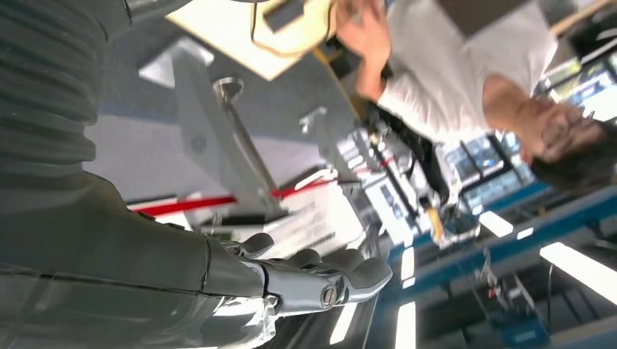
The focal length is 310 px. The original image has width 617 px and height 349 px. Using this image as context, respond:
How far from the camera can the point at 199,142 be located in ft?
5.182

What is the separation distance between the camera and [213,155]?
1.568 meters

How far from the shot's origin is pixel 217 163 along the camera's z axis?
1570 millimetres

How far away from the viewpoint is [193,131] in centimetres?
157.4

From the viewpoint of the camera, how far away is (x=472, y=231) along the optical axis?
1.967 m
